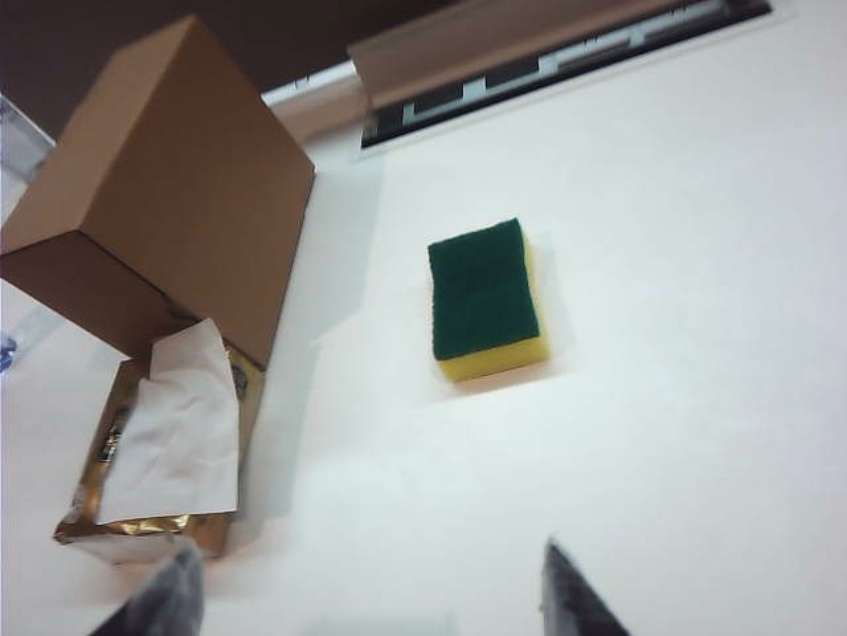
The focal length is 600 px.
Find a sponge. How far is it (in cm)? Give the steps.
Pixel: (486, 325)
Edges: (433, 310), (531, 291)
Apparent size = √((531 − 433)² + (310 − 291)²) = 100 px
True size ≈ 6.6 cm
Distance = focal length × true size ÷ apparent size = 600 × 6.6 ÷ 100 = 39.6 cm
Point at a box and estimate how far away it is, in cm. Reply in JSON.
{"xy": [156, 224], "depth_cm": 39.8}
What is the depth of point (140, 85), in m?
0.440
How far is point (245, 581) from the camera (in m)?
0.379
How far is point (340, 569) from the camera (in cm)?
35.8
